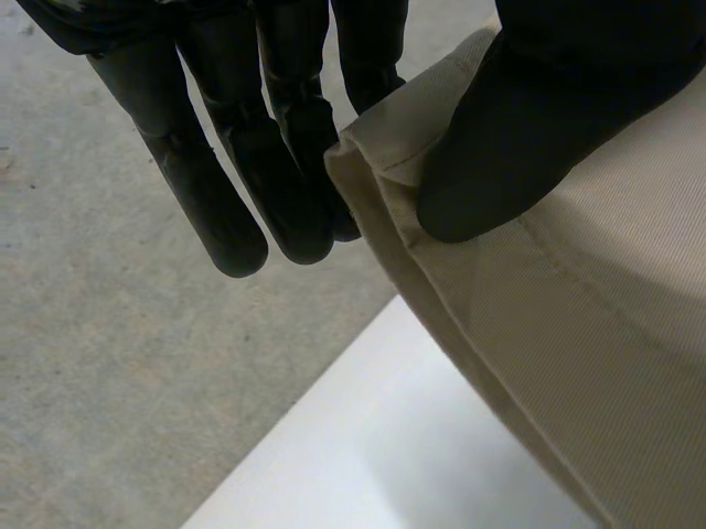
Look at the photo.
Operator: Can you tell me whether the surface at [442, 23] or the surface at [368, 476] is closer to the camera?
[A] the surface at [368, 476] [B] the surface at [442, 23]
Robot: A
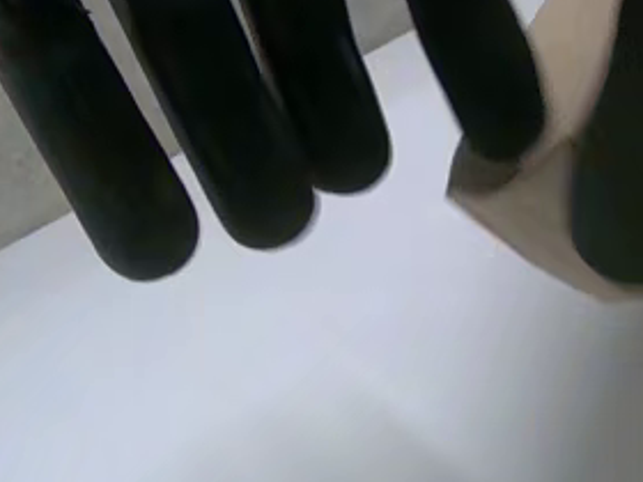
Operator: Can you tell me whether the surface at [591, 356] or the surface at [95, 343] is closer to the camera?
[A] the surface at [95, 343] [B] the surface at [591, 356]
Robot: B
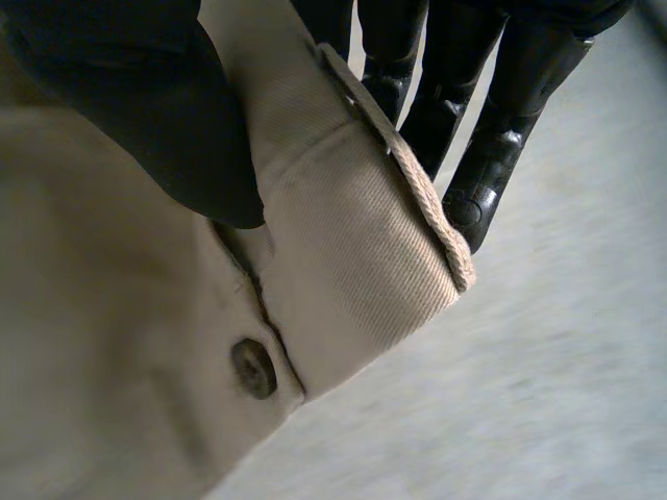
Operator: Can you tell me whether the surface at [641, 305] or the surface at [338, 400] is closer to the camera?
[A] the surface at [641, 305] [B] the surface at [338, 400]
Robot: B
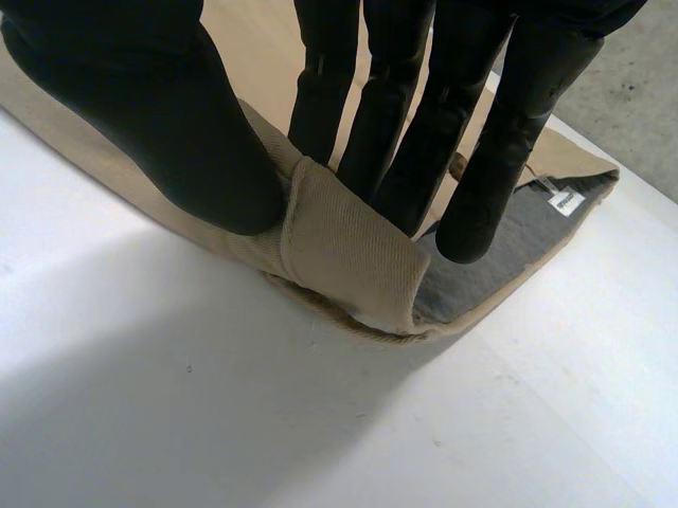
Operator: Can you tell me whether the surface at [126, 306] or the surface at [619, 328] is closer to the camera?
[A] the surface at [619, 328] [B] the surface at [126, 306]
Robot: B
